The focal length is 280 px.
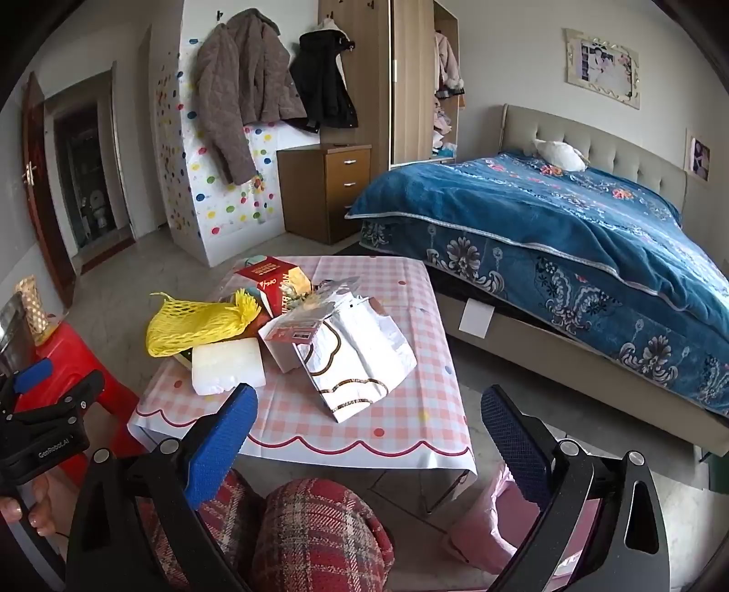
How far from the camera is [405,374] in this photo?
36.1 centimetres

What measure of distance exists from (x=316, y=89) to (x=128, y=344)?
1747 mm

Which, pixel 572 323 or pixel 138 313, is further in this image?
pixel 138 313

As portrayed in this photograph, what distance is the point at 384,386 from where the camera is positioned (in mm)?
339

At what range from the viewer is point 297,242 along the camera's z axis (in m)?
1.71

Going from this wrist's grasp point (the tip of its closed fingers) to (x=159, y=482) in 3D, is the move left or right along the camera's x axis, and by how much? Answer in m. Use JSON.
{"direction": "left", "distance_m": 0.055}

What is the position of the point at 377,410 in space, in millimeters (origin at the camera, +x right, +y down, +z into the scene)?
(11, 120, 324)

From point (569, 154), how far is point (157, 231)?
3.72 metres

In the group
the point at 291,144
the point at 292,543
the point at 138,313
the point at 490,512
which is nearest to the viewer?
the point at 292,543

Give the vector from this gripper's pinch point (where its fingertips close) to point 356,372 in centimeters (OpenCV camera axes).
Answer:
(-1.6, 3.7, 20.0)

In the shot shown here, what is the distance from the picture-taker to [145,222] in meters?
2.18

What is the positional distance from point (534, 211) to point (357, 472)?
76.0 centimetres

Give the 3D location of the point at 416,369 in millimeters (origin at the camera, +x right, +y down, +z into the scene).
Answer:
(66, 81, 377)

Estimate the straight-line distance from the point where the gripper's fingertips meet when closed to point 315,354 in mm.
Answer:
200

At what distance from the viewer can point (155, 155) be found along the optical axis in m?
1.41

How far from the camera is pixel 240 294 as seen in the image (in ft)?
1.11

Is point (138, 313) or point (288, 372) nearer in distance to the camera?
point (288, 372)

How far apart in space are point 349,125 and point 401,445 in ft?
5.87

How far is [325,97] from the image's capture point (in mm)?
1343

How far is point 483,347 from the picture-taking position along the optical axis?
30.82 inches

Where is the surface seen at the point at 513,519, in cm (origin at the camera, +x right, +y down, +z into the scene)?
(31.2, 45.1, 41.8)

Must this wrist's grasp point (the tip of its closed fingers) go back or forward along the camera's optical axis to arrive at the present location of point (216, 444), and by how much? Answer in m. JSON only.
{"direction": "back", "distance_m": 0.056}

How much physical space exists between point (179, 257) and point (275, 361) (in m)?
1.82

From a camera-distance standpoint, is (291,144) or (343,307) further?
(291,144)

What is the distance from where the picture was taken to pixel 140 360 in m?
0.90

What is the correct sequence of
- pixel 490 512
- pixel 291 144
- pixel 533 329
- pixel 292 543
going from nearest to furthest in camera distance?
pixel 292 543
pixel 490 512
pixel 533 329
pixel 291 144

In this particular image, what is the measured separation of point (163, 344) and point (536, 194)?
0.97 meters
